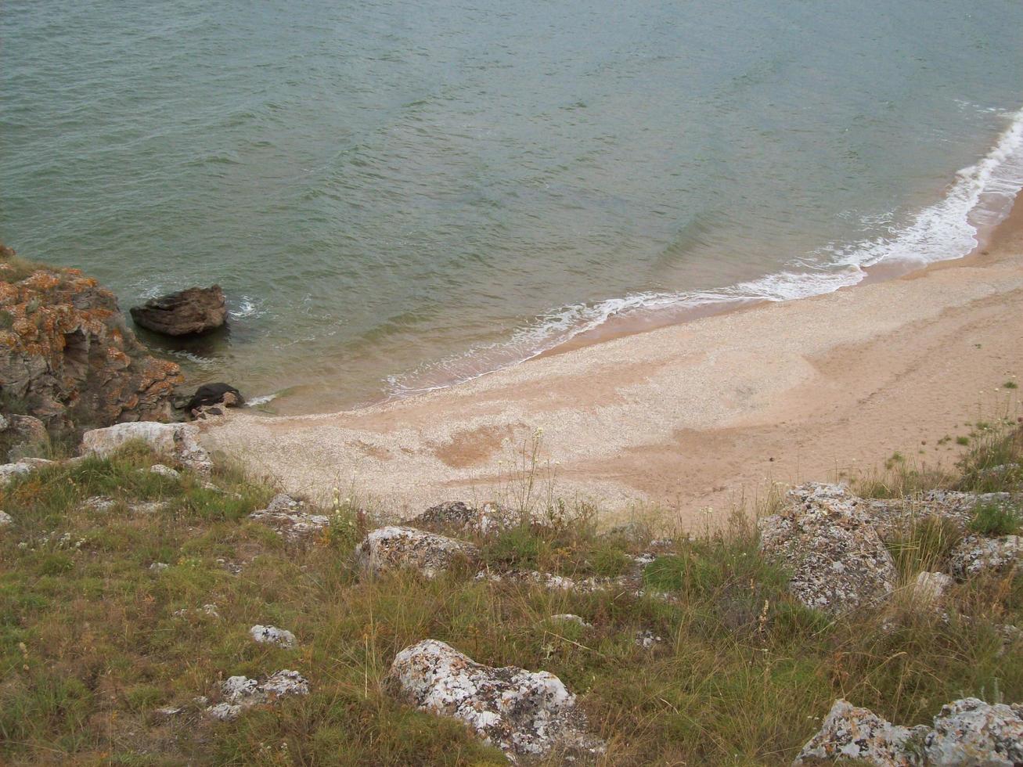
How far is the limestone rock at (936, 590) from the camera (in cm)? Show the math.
Edge pixels: (914, 583), (954, 583)
Real size ~ 31.8 cm
Size in the image = 954 - 914 = 40 px
Focal length ~ 830 px
Depth = focal length * real size / size in the image = 830 * 31.8 / 40 = 659.9 cm
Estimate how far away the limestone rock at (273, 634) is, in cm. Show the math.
Edge pixels: (249, 631), (296, 640)
Real size ~ 35.2 cm
Size in the image = sqrt((296 - 249)**2 + (640 - 631)**2) = 48 px
Depth = focal length * real size / size in the image = 830 * 35.2 / 48 = 608.7 cm
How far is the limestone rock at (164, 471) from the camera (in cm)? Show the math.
Edge pixels: (150, 466), (180, 475)
Real size ~ 35.7 cm
Size in the image = sqrt((180 - 150)**2 + (475 - 466)**2) = 31 px
Depth = focal length * real size / size in the image = 830 * 35.7 / 31 = 955.8 cm
